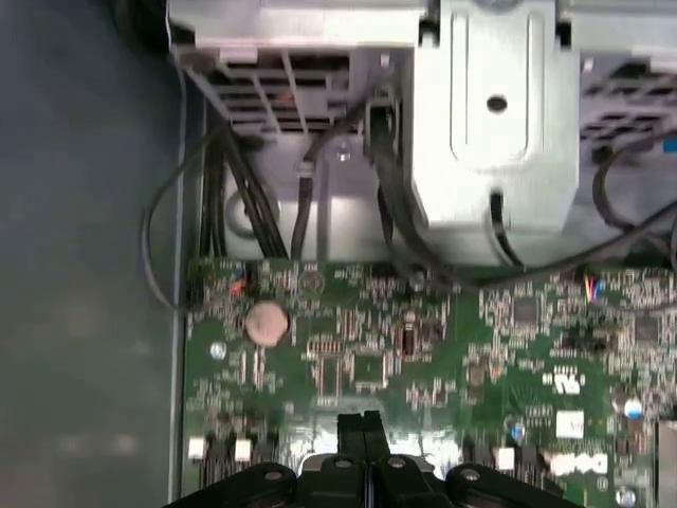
**Question:** How much farther away does the surface at (122, 197) sit than the surface at (349, 48)? (Unit: centimeters)
**Answer:** 2.1

**Question:** Is the surface at (617, 62) nearer to the point the photo was taken from than the surface at (380, 467)? Return a boolean.
**Answer:** false

**Question:** Which object lies further away from the lens, the surface at (264, 472) or the surface at (433, 423)?
**Answer:** surface at (433, 423)

**Question:** From where this photo was taken, how far away is the surface at (424, 250)? (Unit: centimeters)
**Answer:** 14.5

**Question:** need distance the surface at (264, 472) to the surface at (424, 250)
(Unit: centimeters)
**Answer:** 8.6

**Question:** Give the 3D distance separating the surface at (349, 48) and the surface at (122, 197). (Unit: centimeters)
**Answer:** 9.2

**Question:** Based on this photo, what's the distance between the surface at (380, 467) and the surface at (617, 62)? (Unit: centimeters)
**Answer:** 13.9

